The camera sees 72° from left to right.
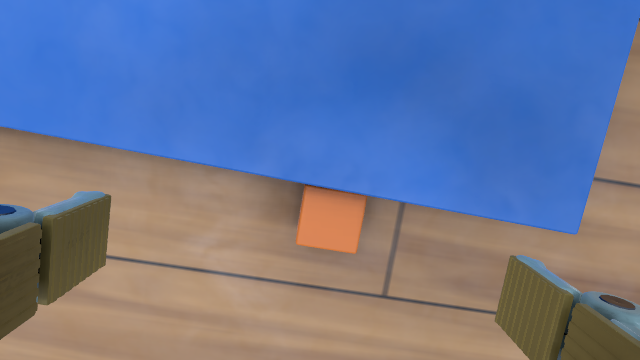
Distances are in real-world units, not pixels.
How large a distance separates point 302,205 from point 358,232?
0.139ft

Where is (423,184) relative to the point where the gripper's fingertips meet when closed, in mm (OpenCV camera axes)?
(69, -32, 78)

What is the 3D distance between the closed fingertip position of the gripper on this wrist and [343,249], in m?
0.108

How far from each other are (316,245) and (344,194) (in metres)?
0.040

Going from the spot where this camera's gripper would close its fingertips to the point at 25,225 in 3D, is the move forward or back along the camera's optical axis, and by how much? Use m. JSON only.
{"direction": "back", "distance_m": 0.059}

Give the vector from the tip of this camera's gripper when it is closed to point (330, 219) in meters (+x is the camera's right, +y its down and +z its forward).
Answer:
(0.012, -0.009, 0.101)

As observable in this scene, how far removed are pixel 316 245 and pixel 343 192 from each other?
0.135ft

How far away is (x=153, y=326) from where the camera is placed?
354 mm

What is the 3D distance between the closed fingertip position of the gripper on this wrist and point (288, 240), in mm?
149

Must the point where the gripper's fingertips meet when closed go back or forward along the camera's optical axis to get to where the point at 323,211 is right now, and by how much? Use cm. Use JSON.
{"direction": "forward", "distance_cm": 10.0}

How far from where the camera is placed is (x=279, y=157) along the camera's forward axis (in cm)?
28.2

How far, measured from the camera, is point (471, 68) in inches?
10.27

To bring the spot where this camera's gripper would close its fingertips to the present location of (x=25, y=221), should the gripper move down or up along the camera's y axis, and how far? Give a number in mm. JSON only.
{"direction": "up", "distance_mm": 22}

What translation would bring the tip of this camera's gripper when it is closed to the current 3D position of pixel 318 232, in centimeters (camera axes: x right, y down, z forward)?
(0.4, 0.0, 10.2)

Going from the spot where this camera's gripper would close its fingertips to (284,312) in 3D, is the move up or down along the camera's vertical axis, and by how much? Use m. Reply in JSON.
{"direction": "down", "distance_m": 0.071}

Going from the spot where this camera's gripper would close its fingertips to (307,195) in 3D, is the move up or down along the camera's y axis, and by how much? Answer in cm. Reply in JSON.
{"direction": "up", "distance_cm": 2.5}

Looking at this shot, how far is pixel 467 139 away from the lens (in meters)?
0.268

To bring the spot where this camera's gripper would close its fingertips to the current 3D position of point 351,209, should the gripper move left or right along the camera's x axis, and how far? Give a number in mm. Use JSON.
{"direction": "right", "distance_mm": 26}

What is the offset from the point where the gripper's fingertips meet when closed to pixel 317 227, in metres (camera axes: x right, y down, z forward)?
(0.003, -0.003, 0.102)

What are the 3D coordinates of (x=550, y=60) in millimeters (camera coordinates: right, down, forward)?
(134, -69, 255)
